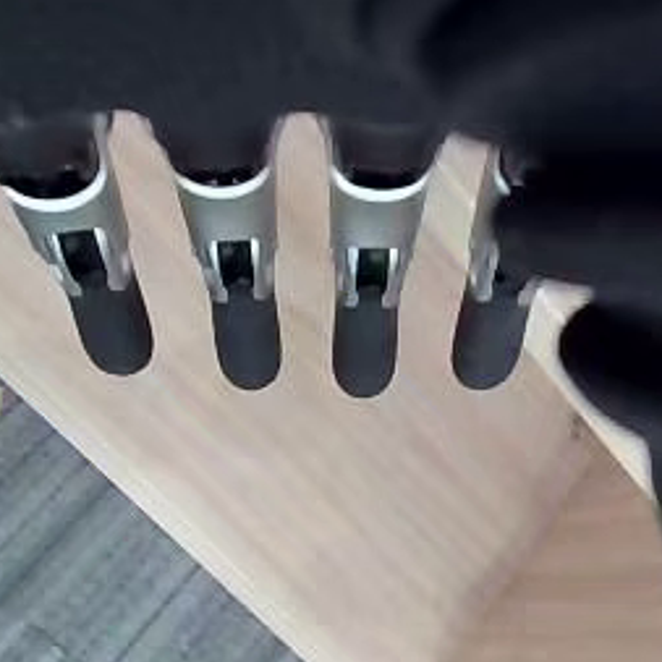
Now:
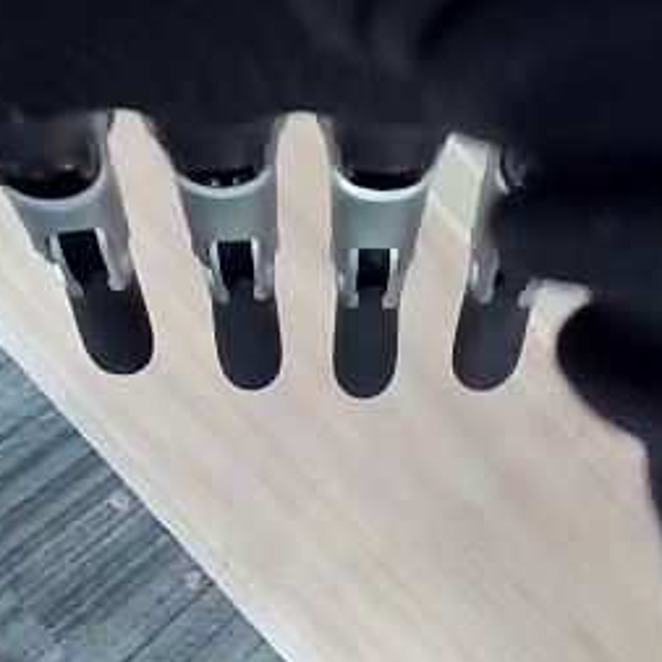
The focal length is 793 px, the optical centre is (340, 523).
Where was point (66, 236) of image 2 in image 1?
on the gripper
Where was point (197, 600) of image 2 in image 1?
[3, 419]
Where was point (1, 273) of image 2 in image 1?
out of view
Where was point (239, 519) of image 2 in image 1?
[36, 322]
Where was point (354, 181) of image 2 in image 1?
on the gripper
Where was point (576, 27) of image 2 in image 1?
on the gripper
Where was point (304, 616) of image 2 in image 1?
[121, 428]
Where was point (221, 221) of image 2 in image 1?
on the gripper
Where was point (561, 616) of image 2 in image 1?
[399, 421]
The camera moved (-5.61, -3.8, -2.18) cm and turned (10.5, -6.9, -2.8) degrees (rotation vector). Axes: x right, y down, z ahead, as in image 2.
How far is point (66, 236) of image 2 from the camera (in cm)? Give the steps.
Match in image 1: it moves with the camera, so can't triangulate
Depth by eye ≈ 12.5 cm
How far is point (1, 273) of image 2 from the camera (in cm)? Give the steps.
Match in image 1: out of view, so can't triangulate
Depth by eye ≈ 56.6 cm
